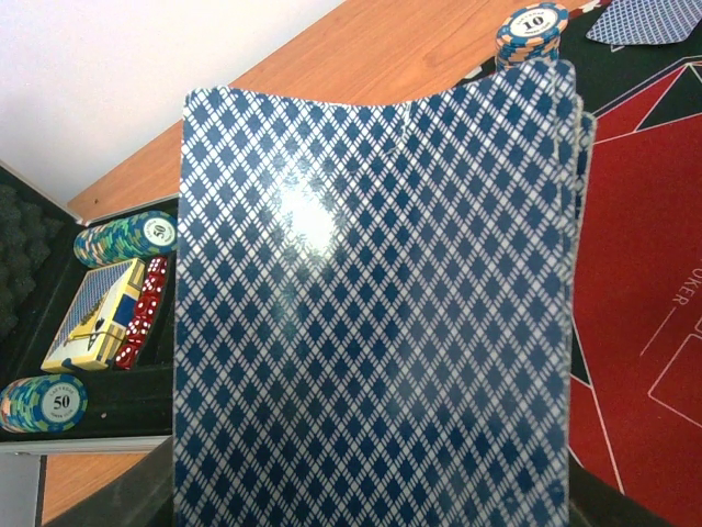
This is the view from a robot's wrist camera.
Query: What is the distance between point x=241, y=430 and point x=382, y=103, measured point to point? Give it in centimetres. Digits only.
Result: 35.0
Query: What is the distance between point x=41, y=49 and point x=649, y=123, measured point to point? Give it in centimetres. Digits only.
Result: 54.3
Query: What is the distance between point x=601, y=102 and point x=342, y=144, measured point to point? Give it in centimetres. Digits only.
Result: 27.4
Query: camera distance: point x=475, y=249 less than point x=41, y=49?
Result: yes
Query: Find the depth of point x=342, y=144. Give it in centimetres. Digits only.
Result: 6.8
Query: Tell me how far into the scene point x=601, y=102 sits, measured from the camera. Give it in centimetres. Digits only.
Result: 27.1
